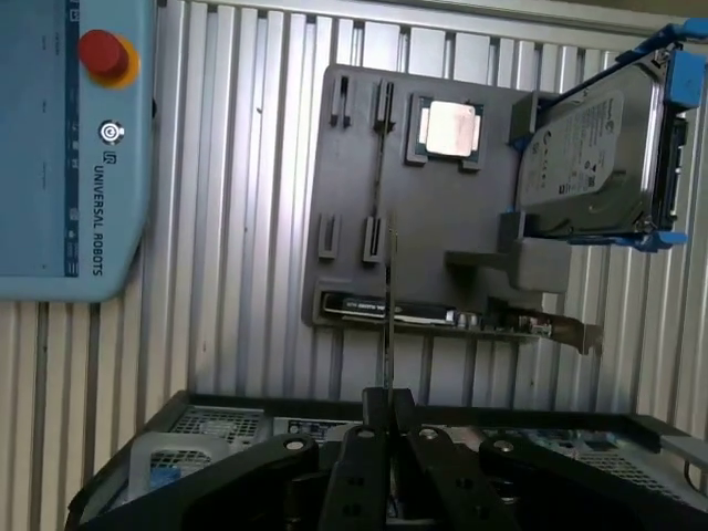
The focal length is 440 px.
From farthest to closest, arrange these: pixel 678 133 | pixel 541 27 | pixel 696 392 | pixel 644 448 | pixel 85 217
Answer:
pixel 696 392 > pixel 541 27 > pixel 644 448 > pixel 85 217 > pixel 678 133

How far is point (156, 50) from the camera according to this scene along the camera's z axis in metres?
0.350

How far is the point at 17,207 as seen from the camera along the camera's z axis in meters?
0.314

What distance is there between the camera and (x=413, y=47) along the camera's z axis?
367 millimetres

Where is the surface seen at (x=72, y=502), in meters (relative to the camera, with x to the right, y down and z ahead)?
(-0.130, 0.108, 0.200)

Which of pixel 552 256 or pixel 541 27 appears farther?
pixel 541 27

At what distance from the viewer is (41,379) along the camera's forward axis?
35.1 cm

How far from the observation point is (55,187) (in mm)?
315

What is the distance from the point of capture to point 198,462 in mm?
226

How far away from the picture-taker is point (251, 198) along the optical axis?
36.0 cm

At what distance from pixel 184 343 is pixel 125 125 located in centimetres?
17.3

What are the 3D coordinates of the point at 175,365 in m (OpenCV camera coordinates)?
(-0.146, 0.078, 0.357)

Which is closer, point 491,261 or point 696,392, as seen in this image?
point 491,261

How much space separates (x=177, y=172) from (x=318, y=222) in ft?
0.400

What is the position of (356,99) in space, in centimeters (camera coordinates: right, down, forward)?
(0.3, -14.1, 35.6)

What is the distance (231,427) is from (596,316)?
0.327 metres

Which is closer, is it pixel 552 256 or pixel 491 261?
pixel 552 256

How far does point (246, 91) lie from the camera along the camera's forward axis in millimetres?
357

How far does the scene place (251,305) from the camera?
1.188 feet

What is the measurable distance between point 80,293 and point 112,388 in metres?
0.087

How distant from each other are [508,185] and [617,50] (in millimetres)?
160

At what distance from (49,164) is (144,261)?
0.095 metres

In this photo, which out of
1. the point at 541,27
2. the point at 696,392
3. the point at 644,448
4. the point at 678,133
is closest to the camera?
the point at 678,133
